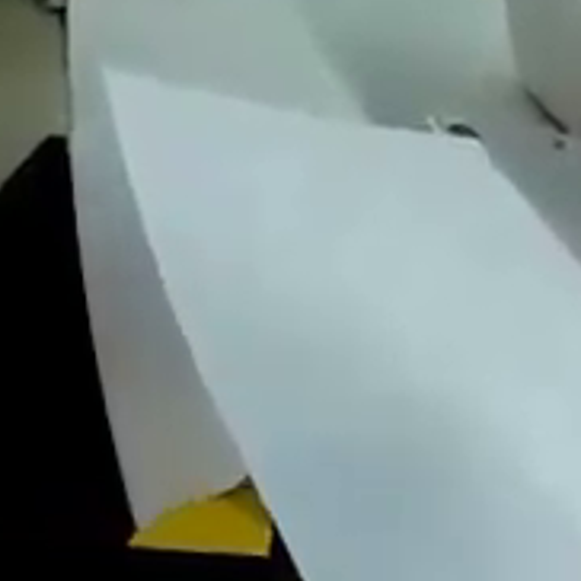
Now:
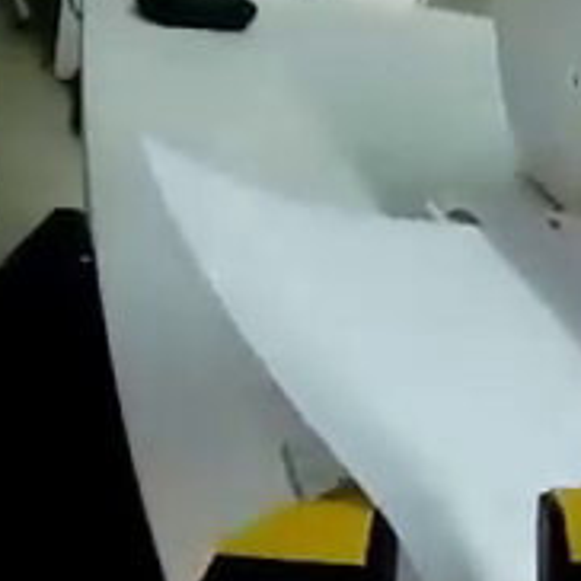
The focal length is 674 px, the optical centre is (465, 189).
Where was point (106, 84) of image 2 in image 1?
[91, 0]
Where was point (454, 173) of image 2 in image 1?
[455, 90]
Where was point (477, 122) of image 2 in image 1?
[479, 41]
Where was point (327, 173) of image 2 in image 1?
[321, 88]
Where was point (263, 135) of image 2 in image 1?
[255, 49]
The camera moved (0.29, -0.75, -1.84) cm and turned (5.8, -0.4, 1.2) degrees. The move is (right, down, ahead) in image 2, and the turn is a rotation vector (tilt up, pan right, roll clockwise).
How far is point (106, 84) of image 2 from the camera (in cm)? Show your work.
Match in image 1: (91, 0)
Lens distortion: too large to triangulate
Depth: about 36.2 cm
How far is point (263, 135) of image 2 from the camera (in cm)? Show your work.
Match in image 1: (255, 49)
Lens distortion: too large to triangulate
Depth: about 37.4 cm
